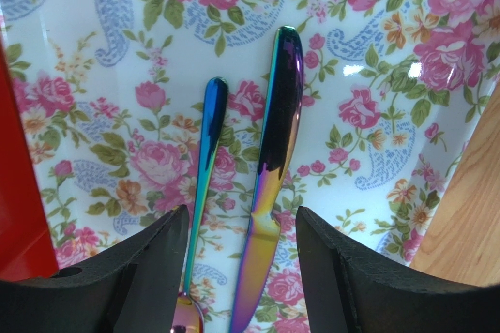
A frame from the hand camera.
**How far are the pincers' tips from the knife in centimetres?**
~3.0 centimeters

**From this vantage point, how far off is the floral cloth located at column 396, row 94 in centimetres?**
~14.3 centimeters

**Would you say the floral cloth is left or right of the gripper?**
Right

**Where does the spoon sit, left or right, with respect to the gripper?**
Left

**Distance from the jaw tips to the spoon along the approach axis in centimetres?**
~3.1 centimeters

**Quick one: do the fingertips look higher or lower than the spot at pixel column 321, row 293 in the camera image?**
Higher

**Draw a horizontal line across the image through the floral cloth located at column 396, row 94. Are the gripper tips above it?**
No

